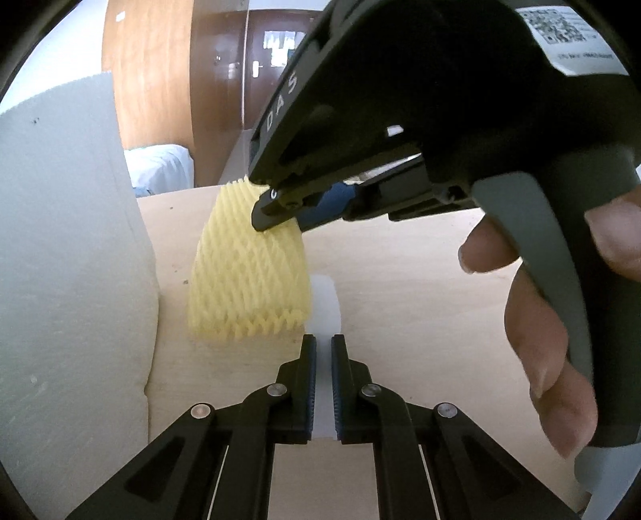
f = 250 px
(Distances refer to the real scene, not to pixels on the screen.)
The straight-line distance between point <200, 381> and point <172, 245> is 147 millimetres.
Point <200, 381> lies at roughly 134 millimetres from the camera.
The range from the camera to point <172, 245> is 215 millimetres.
